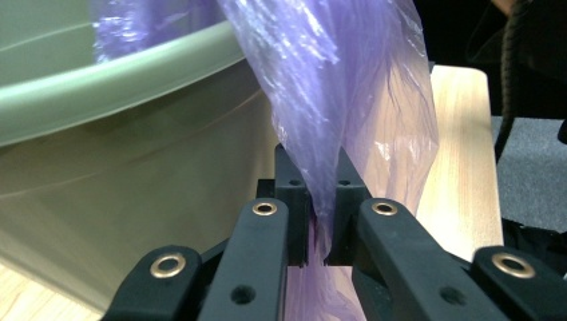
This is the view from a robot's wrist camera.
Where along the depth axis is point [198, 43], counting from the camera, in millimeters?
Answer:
77 mm
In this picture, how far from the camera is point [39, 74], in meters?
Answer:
0.214 m
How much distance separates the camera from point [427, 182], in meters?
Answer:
0.297 m
